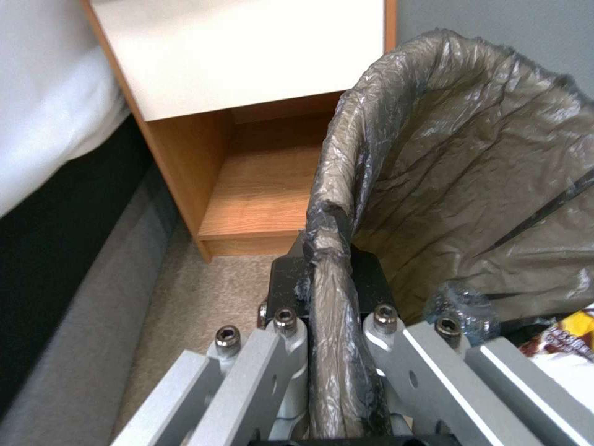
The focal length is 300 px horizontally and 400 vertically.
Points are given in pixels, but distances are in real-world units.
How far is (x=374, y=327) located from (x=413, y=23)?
1.931 feet

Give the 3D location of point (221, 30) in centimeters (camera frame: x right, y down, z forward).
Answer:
(-9.3, -18.2, 37.5)

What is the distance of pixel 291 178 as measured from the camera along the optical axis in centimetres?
62.8

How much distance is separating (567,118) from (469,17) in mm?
475

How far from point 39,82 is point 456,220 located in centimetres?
43.7

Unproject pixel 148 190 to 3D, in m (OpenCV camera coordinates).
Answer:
(-0.280, -0.050, 0.572)

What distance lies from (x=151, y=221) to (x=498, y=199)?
1.864ft

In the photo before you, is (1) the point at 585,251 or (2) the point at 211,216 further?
(2) the point at 211,216

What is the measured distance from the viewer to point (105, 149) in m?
0.430

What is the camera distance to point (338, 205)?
0.368ft

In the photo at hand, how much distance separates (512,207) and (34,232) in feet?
1.545

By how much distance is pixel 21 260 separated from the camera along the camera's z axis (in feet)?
1.113

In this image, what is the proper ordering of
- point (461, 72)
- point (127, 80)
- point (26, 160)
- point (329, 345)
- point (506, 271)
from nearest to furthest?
point (329, 345) → point (461, 72) → point (506, 271) → point (26, 160) → point (127, 80)

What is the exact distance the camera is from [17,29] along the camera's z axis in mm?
315

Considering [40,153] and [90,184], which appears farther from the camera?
[90,184]

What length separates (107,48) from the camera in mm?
384

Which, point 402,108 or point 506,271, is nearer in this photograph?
point 402,108

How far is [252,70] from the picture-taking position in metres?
0.405

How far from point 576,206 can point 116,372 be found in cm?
58.1

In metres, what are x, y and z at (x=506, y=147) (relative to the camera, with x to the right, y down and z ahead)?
(0.128, -0.036, 0.181)

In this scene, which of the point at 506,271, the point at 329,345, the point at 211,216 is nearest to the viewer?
the point at 329,345

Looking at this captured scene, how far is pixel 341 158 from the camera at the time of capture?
4.70 inches

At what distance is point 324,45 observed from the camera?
387 mm
